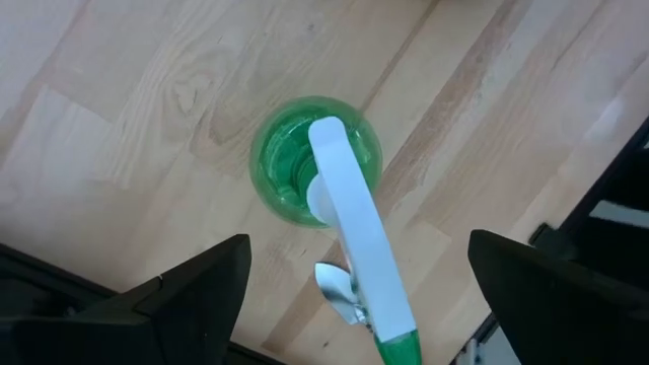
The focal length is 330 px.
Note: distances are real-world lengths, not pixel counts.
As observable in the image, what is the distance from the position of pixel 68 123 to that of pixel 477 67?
0.981 feet

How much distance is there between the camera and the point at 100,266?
0.24m

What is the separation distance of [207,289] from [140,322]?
2.2 cm

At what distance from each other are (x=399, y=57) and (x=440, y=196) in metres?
0.12

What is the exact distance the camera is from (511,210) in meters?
0.30

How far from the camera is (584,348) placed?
0.07 metres

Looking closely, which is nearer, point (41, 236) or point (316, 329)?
point (41, 236)

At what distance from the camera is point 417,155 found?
26.8cm

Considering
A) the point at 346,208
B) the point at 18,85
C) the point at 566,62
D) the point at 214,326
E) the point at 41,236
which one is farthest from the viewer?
the point at 566,62

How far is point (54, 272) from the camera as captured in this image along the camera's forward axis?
23.3 centimetres

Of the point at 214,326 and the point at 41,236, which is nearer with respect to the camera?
the point at 214,326

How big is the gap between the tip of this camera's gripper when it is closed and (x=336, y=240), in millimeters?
167

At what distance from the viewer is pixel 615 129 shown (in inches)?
11.69

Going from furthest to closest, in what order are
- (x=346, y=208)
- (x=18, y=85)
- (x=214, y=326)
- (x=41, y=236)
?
1. (x=41, y=236)
2. (x=18, y=85)
3. (x=346, y=208)
4. (x=214, y=326)

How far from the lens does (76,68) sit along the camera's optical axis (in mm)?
210

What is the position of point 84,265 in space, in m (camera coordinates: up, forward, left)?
(-0.059, 0.243, 0.181)

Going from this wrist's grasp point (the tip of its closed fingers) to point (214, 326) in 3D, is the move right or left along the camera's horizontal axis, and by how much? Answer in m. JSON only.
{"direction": "left", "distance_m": 0.038}

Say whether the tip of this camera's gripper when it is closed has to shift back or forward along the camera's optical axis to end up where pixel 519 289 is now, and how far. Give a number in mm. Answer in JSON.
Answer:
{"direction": "back", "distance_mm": 27}

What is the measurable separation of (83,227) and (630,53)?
462 millimetres

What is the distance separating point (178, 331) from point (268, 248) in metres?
0.20

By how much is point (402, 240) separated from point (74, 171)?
255 mm

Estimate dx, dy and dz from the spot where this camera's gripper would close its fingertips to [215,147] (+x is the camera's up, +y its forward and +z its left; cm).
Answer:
(4.7, 12.9, 9.1)

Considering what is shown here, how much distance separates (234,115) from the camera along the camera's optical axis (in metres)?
0.23

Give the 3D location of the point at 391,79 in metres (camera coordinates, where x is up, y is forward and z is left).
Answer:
(0.081, 0.249, -0.049)

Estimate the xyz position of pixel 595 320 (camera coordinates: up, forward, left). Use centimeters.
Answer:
(-2.6, 6.2, -5.1)

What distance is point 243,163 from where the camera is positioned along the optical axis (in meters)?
0.24

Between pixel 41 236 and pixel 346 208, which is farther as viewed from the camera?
pixel 41 236
